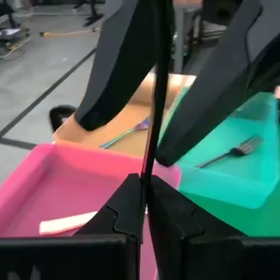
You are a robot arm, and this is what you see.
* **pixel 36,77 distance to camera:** 2.81 m
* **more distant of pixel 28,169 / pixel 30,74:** pixel 30,74
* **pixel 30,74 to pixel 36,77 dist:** 0.11 m
